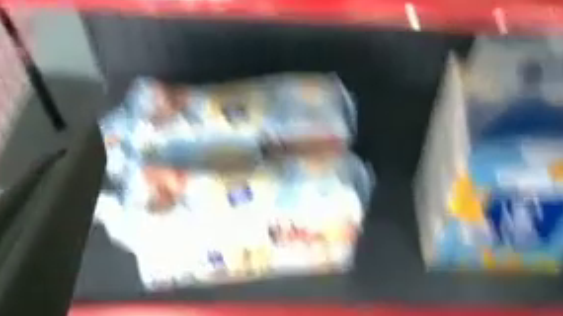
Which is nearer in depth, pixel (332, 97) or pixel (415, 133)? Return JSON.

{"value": "pixel (332, 97)"}

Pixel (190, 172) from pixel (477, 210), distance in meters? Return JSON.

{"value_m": 0.253}

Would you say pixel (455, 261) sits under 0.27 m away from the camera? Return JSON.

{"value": false}

